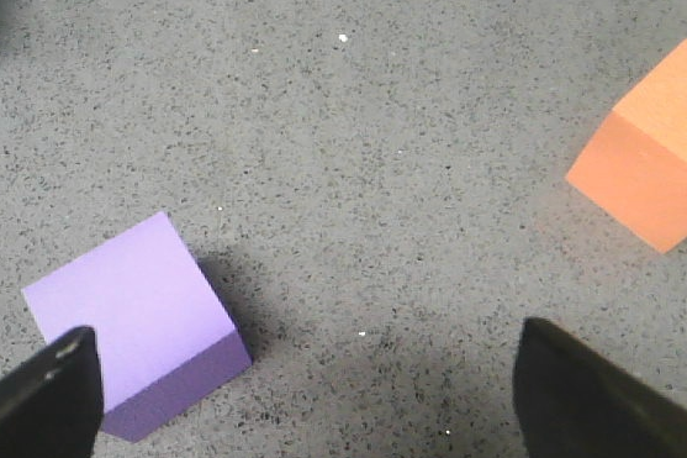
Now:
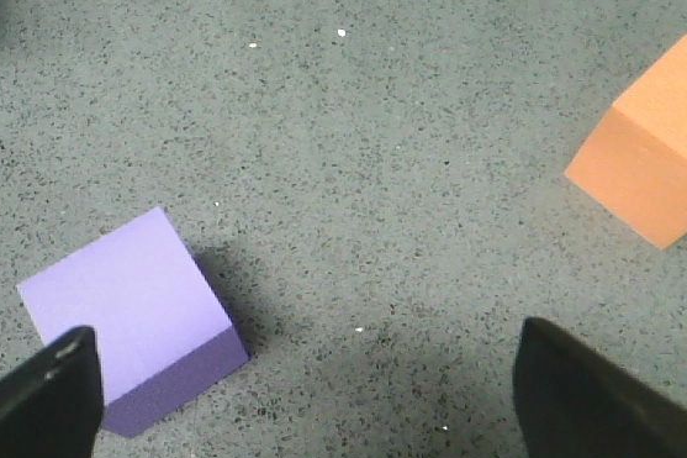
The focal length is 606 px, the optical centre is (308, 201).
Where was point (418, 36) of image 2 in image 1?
[419, 41]
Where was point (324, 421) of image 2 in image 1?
[328, 425]
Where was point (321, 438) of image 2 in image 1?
[324, 442]
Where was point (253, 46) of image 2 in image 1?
[255, 51]
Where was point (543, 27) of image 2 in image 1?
[543, 32]
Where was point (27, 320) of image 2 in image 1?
[32, 324]
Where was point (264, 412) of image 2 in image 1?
[267, 417]
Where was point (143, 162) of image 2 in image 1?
[146, 167]
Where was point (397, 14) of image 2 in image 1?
[399, 19]
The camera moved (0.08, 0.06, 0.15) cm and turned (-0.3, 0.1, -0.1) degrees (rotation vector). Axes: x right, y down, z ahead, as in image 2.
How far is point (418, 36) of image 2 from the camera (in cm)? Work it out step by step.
In image 1: (419, 41)
Lens distortion: small
Without the rotation = (419, 41) rotated by (0.3, -0.1, 0.1) degrees = (418, 38)
Shift in y = 38 - 36 = 2 px, too small to triangulate
Depth ≈ 36.1 cm
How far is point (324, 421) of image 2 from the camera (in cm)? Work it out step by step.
In image 1: (328, 425)
Lens distortion: small
Without the rotation = (328, 425) rotated by (0.3, -0.1, 0.1) degrees = (327, 421)
Shift in x = 327 - 324 = 3 px, too small to triangulate
Depth ≈ 26.5 cm
